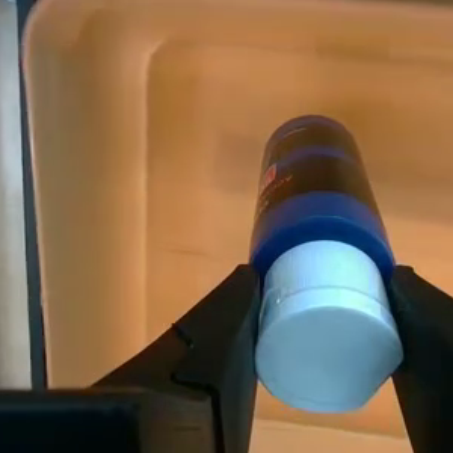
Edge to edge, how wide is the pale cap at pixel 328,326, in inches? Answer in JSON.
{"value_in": 0.9}
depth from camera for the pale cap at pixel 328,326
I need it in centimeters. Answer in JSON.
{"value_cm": 8.1}
